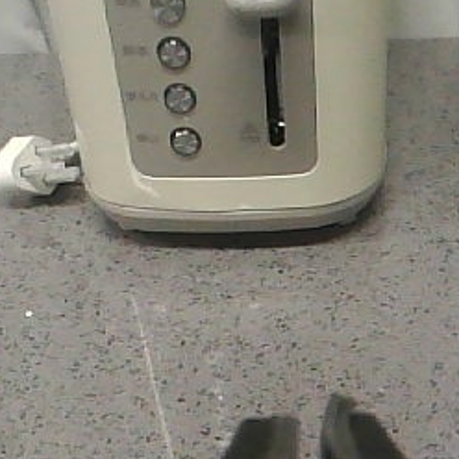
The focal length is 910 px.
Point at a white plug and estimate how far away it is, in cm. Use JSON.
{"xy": [28, 165], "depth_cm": 46.3}
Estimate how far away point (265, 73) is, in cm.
37.6
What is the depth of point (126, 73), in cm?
38.0
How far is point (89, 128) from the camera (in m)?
0.41
